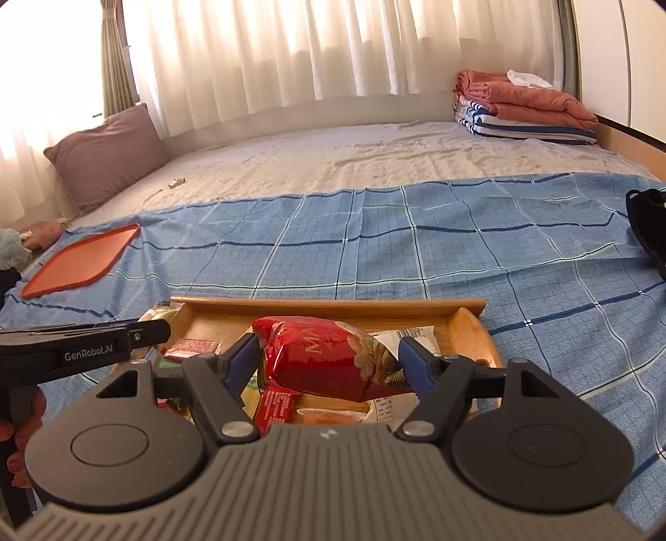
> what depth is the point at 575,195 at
19.4 in
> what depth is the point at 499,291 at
12.9 in
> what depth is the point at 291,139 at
49.9 in
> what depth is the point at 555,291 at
12.1 in
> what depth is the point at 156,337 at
6.6 in
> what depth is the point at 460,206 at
20.1 in
